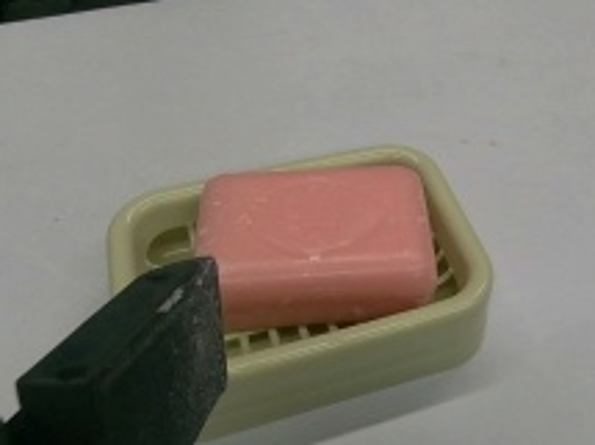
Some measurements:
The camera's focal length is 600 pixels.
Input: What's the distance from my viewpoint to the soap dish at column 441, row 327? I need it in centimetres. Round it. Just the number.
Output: 19
